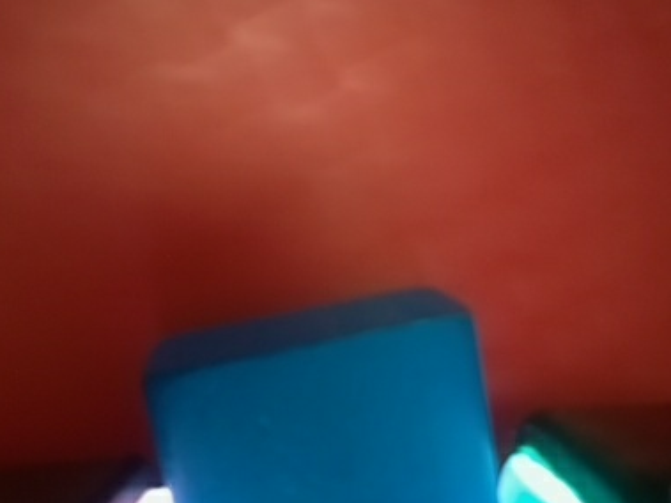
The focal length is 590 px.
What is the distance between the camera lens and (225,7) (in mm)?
83

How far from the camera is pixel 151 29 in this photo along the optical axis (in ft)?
0.27

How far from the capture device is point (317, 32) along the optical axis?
0.08 m

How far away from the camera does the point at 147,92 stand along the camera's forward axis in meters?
0.08

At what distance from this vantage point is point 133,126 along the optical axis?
0.269 feet
